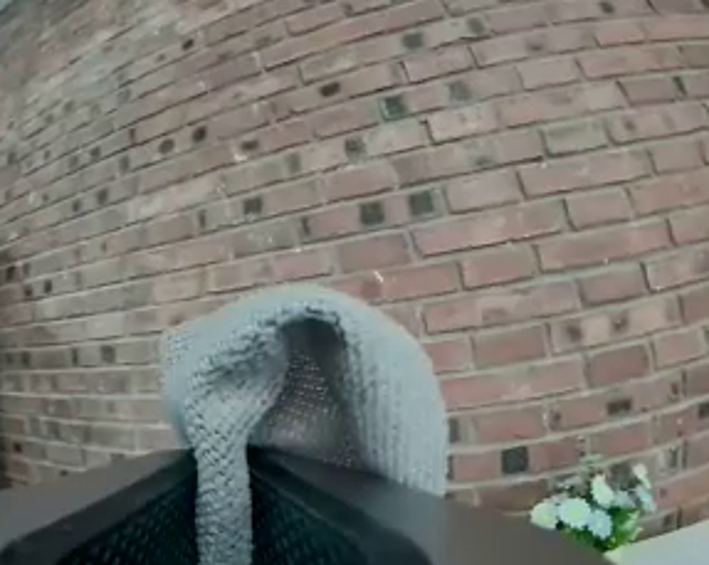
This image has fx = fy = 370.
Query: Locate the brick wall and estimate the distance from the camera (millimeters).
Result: <547, 114>, 598 millimetres
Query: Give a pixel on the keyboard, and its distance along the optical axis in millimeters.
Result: not in the image
